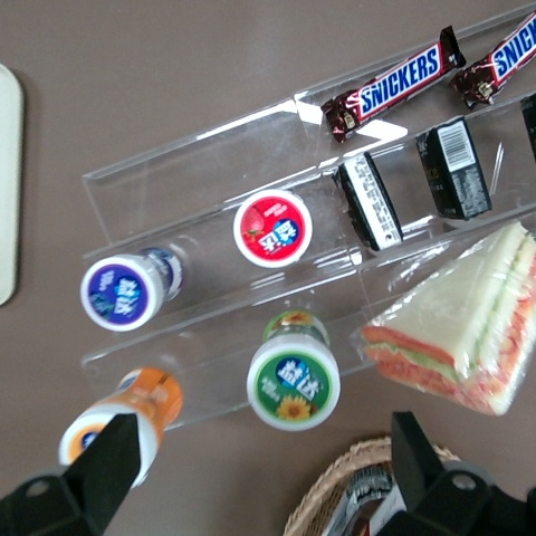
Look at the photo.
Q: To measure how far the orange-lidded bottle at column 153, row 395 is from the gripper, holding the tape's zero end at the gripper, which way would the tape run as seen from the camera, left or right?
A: left
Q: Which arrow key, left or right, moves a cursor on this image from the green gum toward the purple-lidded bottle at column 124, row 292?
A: left
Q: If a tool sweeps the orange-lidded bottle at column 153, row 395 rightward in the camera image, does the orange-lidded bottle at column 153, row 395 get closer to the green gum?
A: yes
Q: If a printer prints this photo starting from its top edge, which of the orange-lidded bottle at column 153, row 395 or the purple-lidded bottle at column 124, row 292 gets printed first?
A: the purple-lidded bottle
